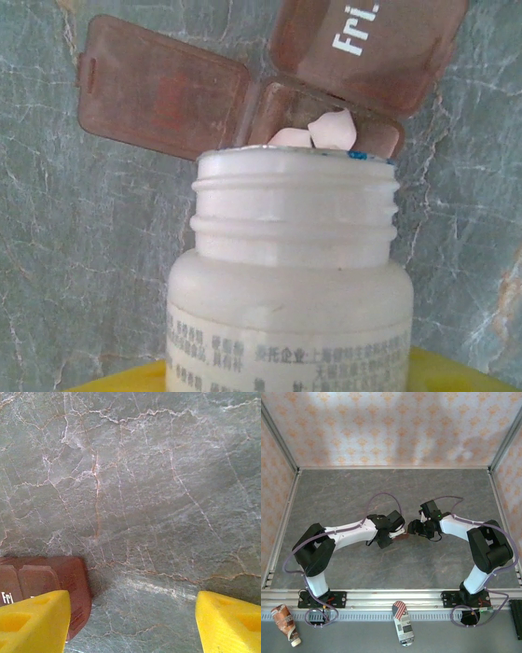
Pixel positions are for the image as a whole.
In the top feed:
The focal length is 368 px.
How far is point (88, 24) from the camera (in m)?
0.127
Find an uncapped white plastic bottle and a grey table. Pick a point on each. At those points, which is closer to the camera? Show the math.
Uncapped white plastic bottle: pixel (292, 308), depth ≈ 5.3 cm
Grey table: pixel (63, 280), depth ≈ 16.6 cm
Depths: 5.3 < 16.6
Closer: uncapped white plastic bottle
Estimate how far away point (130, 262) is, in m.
0.151
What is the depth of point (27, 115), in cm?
14.7
